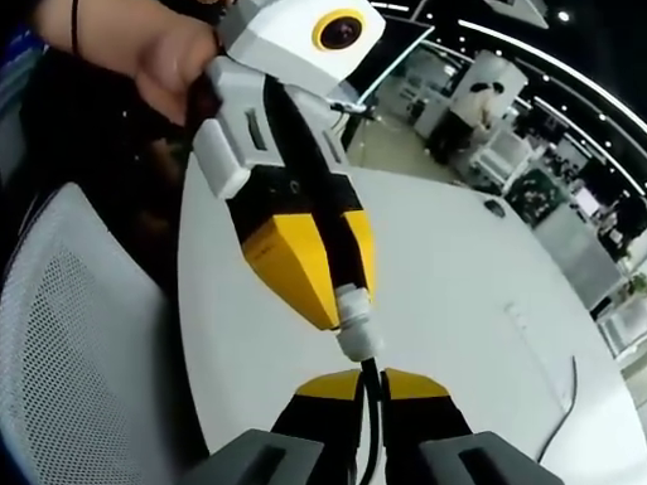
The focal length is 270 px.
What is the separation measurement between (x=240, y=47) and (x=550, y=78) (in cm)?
551.4

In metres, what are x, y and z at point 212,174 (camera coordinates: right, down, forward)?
(-0.047, -0.028, 0.101)

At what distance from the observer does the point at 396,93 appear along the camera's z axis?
412.3 cm

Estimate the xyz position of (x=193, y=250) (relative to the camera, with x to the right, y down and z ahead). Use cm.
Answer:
(-17.8, 1.0, 33.4)

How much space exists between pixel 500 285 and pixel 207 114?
0.642 m

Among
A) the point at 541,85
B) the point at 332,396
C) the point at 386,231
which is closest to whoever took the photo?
the point at 332,396

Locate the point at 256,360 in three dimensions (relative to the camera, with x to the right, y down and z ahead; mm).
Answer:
(-76, 128, 266)

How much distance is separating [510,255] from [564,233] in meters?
0.452

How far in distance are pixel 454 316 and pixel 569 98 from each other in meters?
5.362

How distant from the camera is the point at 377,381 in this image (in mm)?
106

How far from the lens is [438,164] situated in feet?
10.530

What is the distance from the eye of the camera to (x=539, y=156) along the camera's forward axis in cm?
251.8

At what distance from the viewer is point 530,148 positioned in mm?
1959

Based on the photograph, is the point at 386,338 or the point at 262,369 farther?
the point at 386,338

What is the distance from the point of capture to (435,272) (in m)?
0.467

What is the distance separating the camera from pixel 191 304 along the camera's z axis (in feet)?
0.928

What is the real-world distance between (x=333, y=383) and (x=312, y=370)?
8.32 inches

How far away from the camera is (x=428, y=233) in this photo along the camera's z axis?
55.3 centimetres

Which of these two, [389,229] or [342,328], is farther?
[389,229]

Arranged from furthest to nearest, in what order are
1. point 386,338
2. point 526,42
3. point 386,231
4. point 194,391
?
1. point 526,42
2. point 386,231
3. point 386,338
4. point 194,391

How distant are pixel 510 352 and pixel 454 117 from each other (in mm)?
3368

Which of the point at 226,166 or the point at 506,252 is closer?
the point at 226,166

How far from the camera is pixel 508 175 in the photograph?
2.196 meters
